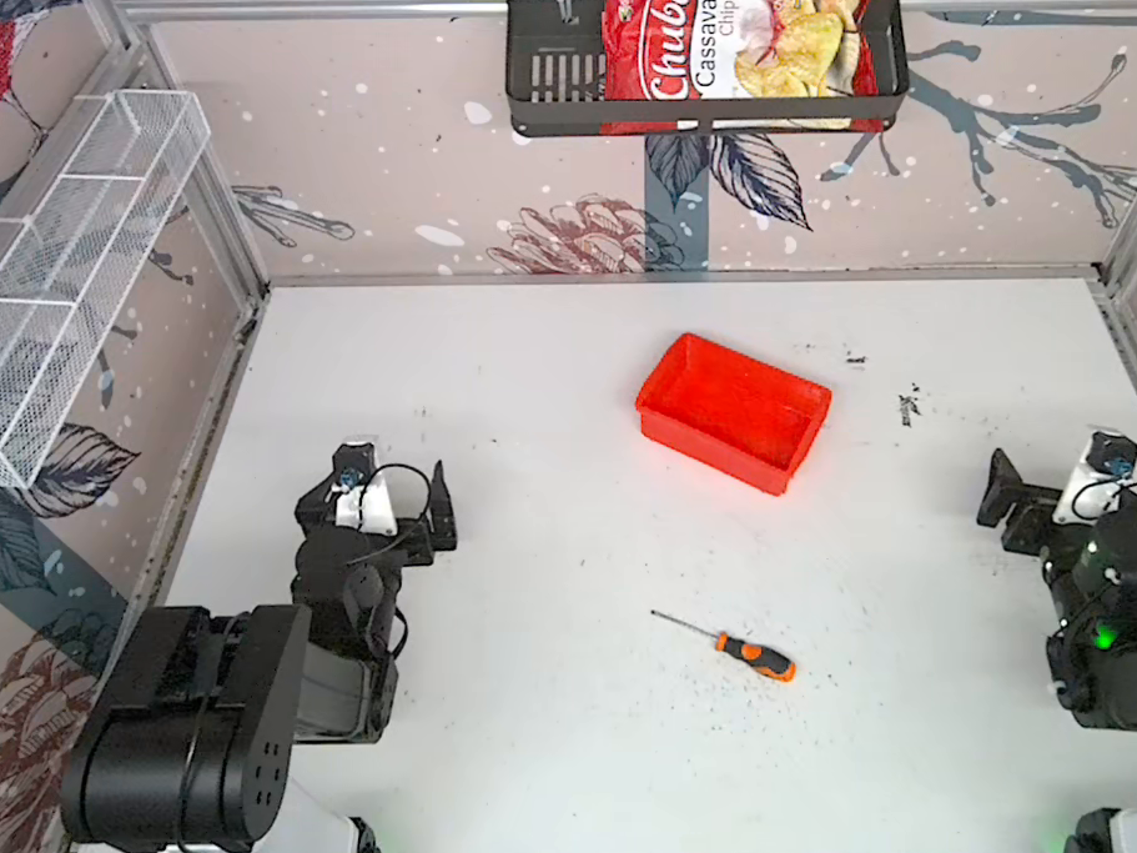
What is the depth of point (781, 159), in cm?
115.2
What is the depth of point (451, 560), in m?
0.970
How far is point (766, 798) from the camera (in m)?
0.830
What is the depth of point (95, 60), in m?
0.947
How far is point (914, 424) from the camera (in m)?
1.077
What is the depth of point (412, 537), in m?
0.830
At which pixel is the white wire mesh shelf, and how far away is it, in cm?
(75, 252), 82.7 cm
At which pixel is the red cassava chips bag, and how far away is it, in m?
(683, 21), 0.890 m
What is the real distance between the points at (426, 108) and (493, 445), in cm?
40.8
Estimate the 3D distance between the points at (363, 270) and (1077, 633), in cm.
97.4
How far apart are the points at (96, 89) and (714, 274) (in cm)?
76.3
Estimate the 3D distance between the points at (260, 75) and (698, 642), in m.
0.802
